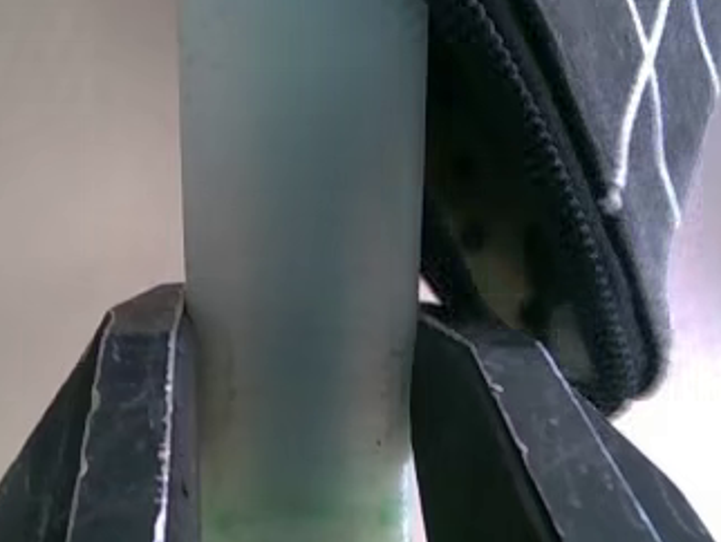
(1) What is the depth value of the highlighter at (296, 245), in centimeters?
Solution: 8.5cm.
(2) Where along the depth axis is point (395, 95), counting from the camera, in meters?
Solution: 0.084m.
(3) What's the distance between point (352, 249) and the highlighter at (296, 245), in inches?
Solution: 0.2in.
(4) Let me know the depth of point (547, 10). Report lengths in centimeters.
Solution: 8.9cm.
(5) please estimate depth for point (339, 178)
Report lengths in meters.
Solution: 0.084m.
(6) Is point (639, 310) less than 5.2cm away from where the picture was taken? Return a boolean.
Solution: False
